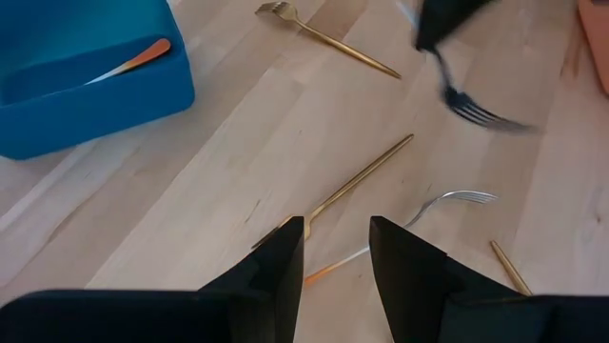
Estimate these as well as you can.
Q: Which lateral side of the fingertips, as seen in the photo, is the orange-handled fork located at (x=419, y=214) on?
A: right
Q: With a forward move of 7.9 centimetres, do the fingertips end up beyond where they'd be level with the orange-handled fork located at (x=419, y=214)?
A: no
Q: Is the gold utensil located at (x=357, y=181) situated within 11 centimetres of the tips of the gripper's fingers, straight-line?
A: no
